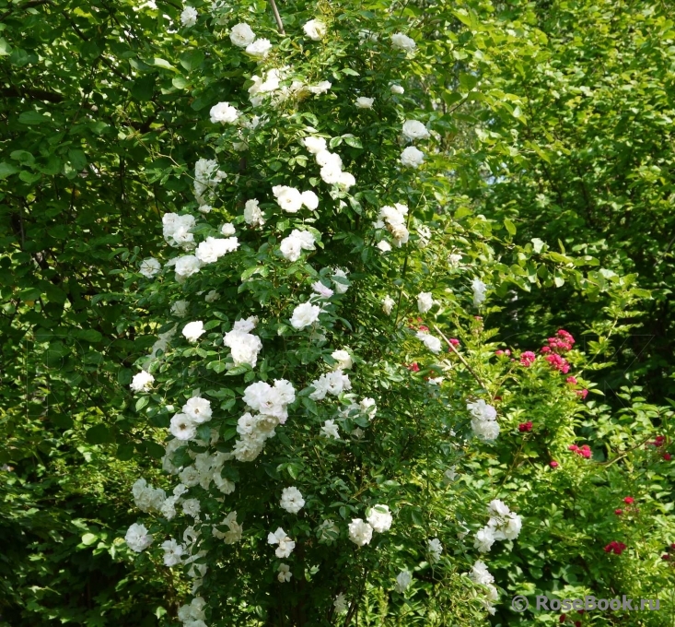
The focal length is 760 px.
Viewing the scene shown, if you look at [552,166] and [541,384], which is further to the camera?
[552,166]

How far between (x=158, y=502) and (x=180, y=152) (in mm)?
1120

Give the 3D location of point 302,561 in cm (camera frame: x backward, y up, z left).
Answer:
(-202, -66, 9)

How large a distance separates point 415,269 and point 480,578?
95cm

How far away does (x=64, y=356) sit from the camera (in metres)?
2.46

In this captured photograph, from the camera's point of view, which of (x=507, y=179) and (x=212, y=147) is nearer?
(x=212, y=147)

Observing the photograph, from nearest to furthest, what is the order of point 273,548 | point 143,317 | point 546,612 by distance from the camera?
1. point 273,548
2. point 143,317
3. point 546,612

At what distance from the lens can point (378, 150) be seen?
217cm

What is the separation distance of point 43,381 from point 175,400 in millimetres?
1656

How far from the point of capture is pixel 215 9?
2277 mm

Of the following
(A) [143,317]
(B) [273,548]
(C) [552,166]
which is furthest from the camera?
(C) [552,166]

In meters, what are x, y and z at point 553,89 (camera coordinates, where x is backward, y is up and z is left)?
(-4.97, 1.46, -1.41)

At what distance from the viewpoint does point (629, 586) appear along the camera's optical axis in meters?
2.77

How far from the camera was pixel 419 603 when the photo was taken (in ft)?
8.27

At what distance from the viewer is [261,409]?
1655mm

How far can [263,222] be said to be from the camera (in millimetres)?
1996

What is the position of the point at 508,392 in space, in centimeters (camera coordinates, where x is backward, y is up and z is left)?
(-320, -33, -72)

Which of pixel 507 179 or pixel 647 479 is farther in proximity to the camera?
pixel 507 179

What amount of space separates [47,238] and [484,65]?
1693 millimetres

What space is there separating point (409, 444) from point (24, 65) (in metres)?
1.71

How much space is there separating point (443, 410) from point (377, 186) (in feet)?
2.19

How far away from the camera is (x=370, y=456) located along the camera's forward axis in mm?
2061

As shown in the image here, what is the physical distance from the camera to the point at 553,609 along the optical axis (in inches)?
120
